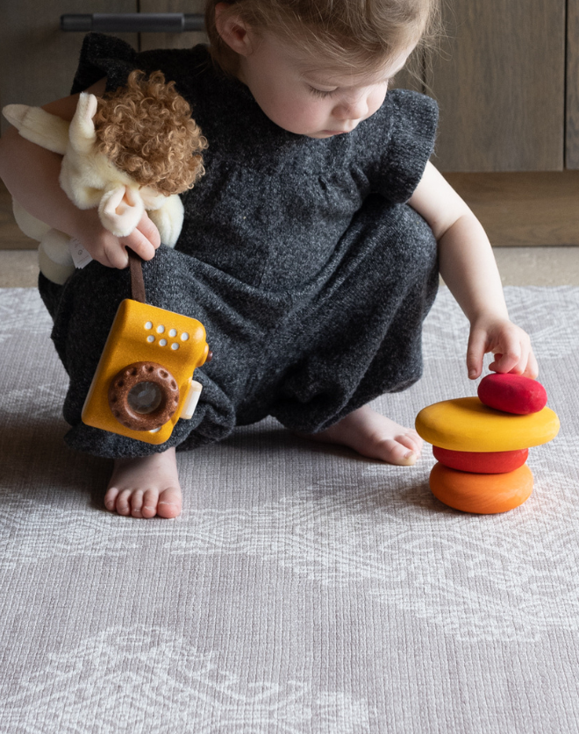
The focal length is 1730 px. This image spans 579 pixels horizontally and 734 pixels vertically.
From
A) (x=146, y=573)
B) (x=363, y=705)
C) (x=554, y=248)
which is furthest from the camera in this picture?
(x=554, y=248)

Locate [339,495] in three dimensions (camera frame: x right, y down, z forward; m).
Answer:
(0.04, 0.09, 1.23)

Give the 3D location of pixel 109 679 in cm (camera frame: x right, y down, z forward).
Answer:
(-10, 17, 97)

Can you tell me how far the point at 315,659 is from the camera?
0.98 metres

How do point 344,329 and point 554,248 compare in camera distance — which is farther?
point 554,248

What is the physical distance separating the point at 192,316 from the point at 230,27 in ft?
0.66

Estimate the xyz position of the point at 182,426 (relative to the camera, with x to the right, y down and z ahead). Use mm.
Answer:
(-76, 42, 1229)

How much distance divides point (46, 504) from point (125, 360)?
0.43 ft

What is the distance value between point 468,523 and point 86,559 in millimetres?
258

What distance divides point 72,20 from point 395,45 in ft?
2.53

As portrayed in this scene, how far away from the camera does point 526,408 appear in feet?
3.89

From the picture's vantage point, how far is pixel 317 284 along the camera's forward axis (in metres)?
1.29

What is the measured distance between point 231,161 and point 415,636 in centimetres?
39

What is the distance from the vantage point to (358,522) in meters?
1.18

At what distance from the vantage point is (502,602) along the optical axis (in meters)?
1.05

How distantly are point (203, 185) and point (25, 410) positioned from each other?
11.3 inches

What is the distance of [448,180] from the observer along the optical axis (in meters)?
1.96

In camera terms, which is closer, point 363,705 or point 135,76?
point 363,705

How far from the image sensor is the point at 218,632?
1.02 metres

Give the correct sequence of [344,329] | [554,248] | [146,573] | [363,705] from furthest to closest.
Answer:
[554,248] → [344,329] → [146,573] → [363,705]

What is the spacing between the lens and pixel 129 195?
3.83ft

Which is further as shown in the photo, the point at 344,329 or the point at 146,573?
the point at 344,329

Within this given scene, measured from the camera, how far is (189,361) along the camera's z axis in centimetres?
117
